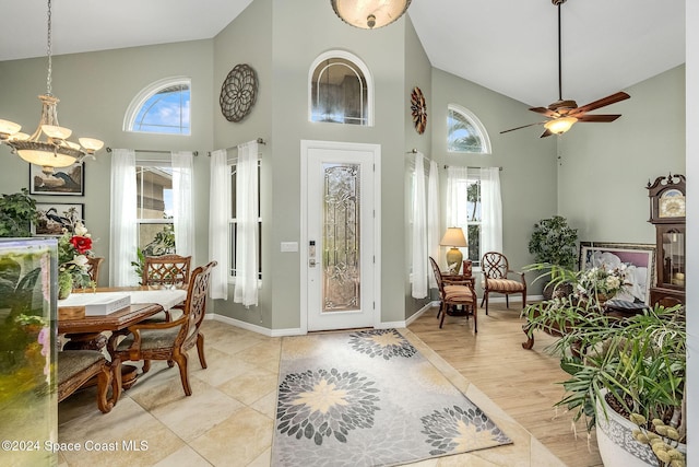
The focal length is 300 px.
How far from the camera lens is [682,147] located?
12.8ft

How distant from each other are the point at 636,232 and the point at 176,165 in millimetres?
6811

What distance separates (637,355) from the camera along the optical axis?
1.30 meters

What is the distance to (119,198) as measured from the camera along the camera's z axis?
4.20m

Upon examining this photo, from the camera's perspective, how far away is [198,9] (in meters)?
3.93

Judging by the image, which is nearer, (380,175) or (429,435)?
(429,435)

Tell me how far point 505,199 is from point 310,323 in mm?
4151

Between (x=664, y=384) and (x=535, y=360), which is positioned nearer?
(x=664, y=384)

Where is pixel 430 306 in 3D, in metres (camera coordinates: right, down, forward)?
(1.40, 1.26, 5.22)

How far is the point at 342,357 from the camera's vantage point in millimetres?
3182

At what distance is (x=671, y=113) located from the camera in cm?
407

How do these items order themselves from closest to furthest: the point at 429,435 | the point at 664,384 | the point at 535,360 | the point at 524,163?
the point at 664,384, the point at 429,435, the point at 535,360, the point at 524,163

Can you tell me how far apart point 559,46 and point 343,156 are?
299 cm

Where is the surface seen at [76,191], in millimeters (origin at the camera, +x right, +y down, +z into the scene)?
(-3834, -584, 4258)

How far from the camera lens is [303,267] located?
384 cm

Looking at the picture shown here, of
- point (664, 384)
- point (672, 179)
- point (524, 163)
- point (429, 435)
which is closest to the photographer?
point (664, 384)

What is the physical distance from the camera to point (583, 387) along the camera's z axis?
1.45m

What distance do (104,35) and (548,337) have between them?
7.00 meters

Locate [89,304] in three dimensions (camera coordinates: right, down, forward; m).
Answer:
(-1.78, 0.48, 2.07)

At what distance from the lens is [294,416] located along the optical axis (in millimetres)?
2199

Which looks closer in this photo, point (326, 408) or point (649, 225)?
point (326, 408)

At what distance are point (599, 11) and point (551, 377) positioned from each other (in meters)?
4.08

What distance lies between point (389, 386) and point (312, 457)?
0.98 m
